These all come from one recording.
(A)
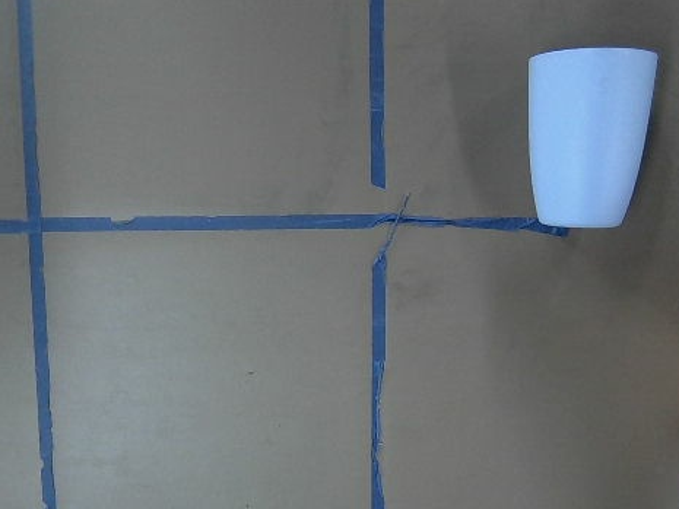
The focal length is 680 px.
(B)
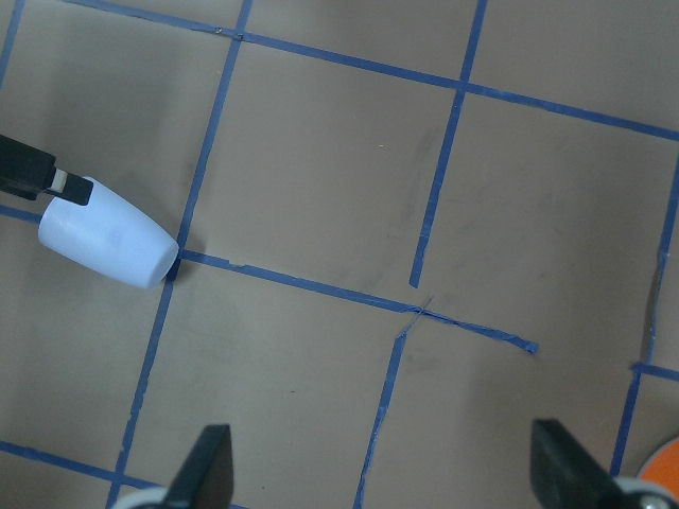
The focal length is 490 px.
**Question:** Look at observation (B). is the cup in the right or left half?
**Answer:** left

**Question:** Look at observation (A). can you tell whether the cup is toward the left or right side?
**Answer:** right

